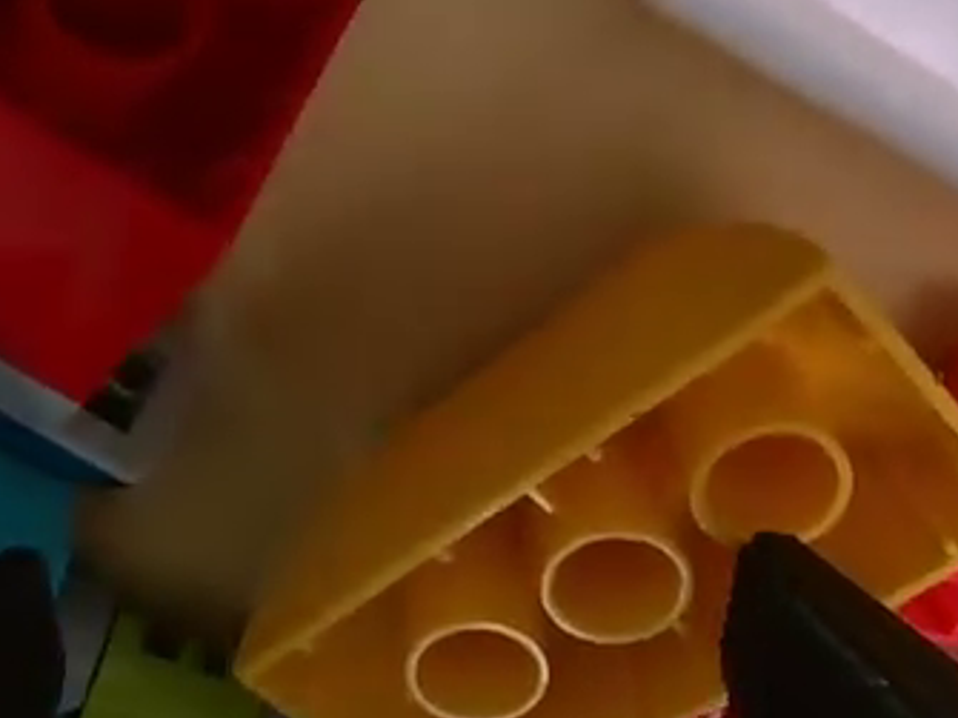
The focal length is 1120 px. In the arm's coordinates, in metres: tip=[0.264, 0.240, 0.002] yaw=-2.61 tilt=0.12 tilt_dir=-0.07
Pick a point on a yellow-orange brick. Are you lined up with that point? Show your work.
Yellow-orange brick: pixel (607, 533)
Where the gripper would land: (402, 558)
Error right in the picture ≈ 0.018 m
Error up in the picture ≈ 0.007 m
Picture right, in the arm's axes = (cos(yaw), sin(yaw)) = (cos(-2.61), sin(-2.61)) = (-0.862, -0.507)
Picture up, in the arm's axes = (-sin(yaw), cos(yaw)) = (0.507, -0.862)
Move = error right × picture right + error up × picture up = 0.018 × (-0.862, -0.507) + 0.007 × (0.507, -0.862) = (-0.012, -0.015) m
Target = tip + move = (0.264, 0.240) + (-0.012, -0.015) = (0.252, 0.225) m
Distance to move = √((-0.012)² + (-0.015)²) = 0.019 m
Lined up (within 0.02 m)? 0.019 < 0.02, so yes
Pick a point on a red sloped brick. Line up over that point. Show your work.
Red sloped brick: pixel (35, 147)
Where the gripper would land: (402, 558)
Error right in the picture ≈ -0.023 m
Error up in the picture ≈ 0.044 m
Picture right, in the arm's axes = (cos(yaw), sin(yaw)) = (cos(-2.61), sin(-2.61)) = (-0.862, -0.507)
Picture up, in the arm's axes = (-sin(yaw), cos(yaw)) = (0.507, -0.862)
Move = error right × picture right + error up × picture up = -0.023 × (-0.862, -0.507) + 0.044 × (0.507, -0.862) = (0.042, -0.026) m
Target = tip + move = (0.264, 0.240) + (0.042, -0.026) = (0.306, 0.214) m
Distance to move = √(0.042² + (-0.026)²) = 0.049 m
Lined up before moving (within 0.02 m)? 0.049 ≥ 0.02, so no
